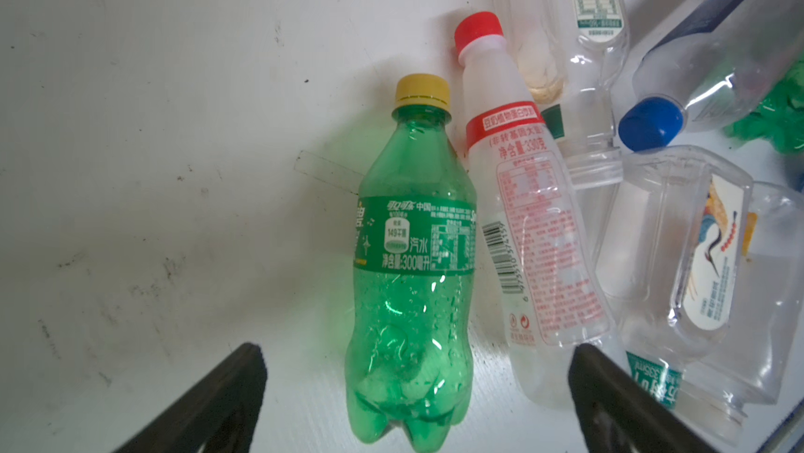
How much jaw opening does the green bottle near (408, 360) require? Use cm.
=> roughly 5.5cm
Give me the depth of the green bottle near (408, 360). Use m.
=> About 0.131m from the camera.
